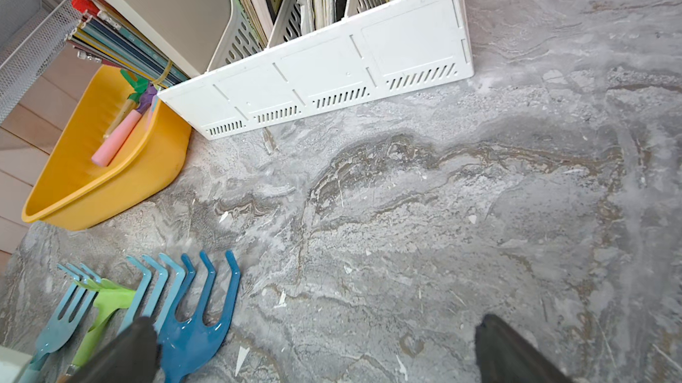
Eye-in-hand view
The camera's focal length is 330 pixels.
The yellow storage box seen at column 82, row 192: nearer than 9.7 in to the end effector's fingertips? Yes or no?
No
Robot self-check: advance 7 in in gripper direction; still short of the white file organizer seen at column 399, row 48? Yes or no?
Yes
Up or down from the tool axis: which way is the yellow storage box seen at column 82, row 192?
Down
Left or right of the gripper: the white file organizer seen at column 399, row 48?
Right
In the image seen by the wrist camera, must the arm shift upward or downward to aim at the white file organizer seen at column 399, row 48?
Up
